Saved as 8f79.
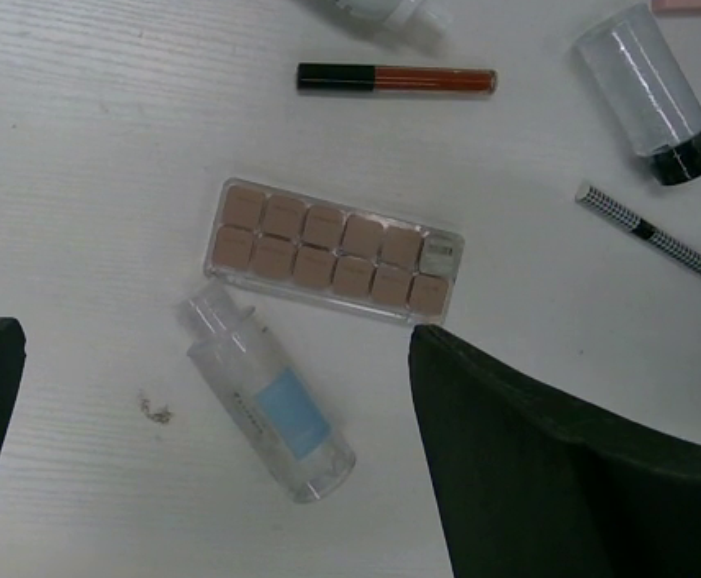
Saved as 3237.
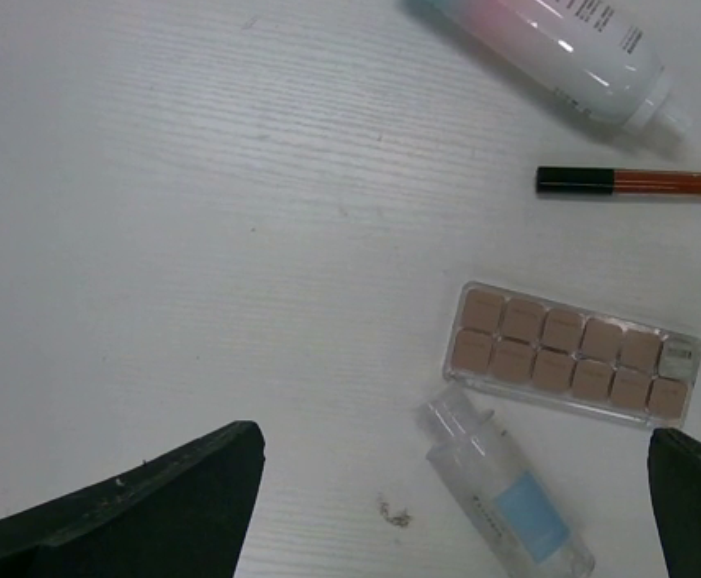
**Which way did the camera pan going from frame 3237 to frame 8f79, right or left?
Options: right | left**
right

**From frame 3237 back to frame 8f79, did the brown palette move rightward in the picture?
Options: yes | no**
no

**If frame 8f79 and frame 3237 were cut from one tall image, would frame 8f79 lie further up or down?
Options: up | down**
down

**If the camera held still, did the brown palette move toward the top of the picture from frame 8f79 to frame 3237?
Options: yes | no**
no

